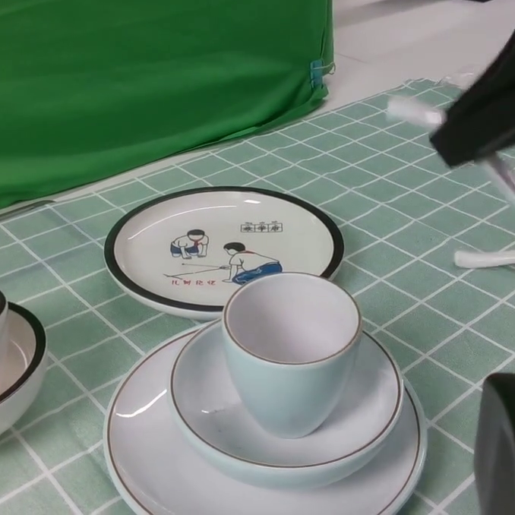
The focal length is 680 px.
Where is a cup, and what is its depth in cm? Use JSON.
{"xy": [292, 316], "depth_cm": 38.7}
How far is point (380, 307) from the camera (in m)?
0.52
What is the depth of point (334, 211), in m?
0.65
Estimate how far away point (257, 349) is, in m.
0.37
